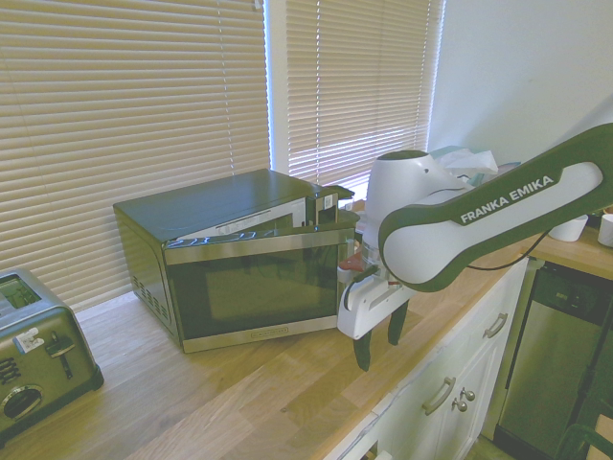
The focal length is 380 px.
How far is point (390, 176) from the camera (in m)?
0.49
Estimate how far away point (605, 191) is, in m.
0.31
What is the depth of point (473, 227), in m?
0.37
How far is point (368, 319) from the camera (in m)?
0.55
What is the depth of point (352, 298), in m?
0.53
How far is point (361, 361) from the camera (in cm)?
61.6
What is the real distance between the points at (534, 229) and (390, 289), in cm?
26.5
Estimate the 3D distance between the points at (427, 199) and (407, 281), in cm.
9.9
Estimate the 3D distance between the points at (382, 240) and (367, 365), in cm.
26.8
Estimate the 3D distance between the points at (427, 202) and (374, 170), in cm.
11.2
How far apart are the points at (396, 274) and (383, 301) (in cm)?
15.2
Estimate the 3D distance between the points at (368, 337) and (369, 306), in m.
0.07
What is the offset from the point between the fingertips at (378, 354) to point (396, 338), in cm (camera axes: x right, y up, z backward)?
3.3, 2.2, -1.6
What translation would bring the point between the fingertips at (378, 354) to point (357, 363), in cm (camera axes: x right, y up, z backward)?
-4.0, -0.7, 2.8
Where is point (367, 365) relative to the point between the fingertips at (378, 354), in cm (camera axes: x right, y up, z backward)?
-2.7, -0.4, 4.4
